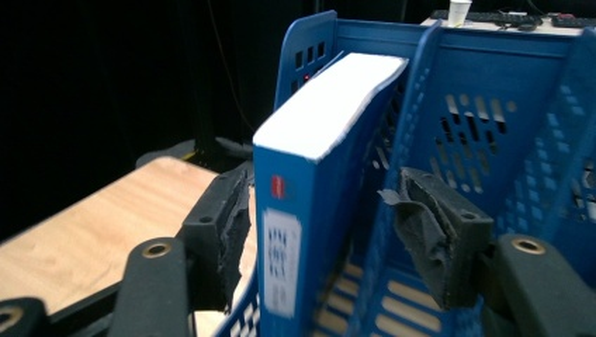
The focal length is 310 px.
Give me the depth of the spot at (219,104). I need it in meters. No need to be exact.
1.58
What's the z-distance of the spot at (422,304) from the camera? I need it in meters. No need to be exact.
0.32
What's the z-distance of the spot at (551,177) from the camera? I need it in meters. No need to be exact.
0.18
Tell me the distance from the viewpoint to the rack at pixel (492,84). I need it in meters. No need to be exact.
0.22
